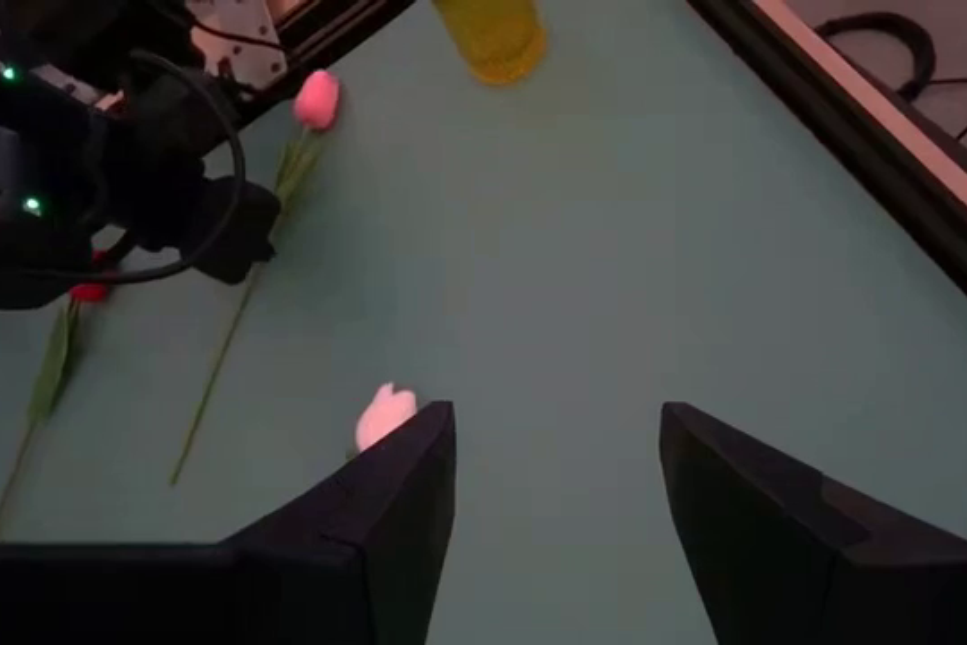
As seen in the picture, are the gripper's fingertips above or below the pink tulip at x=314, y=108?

below

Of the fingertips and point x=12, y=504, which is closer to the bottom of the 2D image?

point x=12, y=504

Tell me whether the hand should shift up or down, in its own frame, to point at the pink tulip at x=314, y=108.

up

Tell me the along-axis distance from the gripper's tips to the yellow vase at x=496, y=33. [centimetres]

around 33.3 centimetres

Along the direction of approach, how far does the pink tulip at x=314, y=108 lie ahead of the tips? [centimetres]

around 38.7 centimetres

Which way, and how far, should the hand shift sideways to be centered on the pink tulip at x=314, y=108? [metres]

left: 0.164 metres

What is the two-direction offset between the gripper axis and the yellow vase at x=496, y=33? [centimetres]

left: 1.9 centimetres / up: 10.2 centimetres

